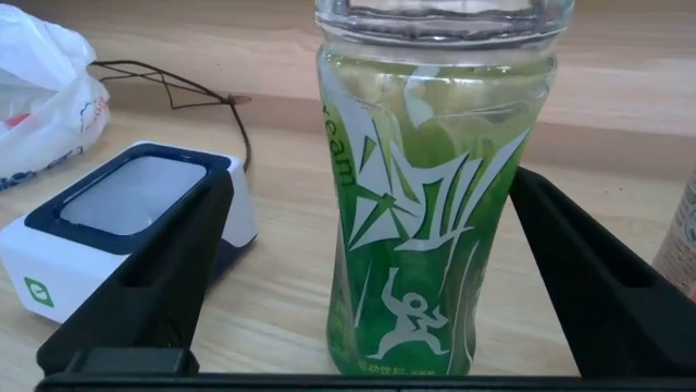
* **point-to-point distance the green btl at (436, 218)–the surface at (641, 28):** 464 mm
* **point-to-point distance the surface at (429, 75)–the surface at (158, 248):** 74 mm
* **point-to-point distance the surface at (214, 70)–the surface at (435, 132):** 624 mm
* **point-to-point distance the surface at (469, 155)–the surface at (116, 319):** 83 mm
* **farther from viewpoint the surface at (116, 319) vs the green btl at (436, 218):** The green btl at (436, 218)
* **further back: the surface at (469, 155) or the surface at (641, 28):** The surface at (641, 28)
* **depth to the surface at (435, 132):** 83 mm
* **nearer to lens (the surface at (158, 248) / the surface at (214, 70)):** The surface at (158, 248)
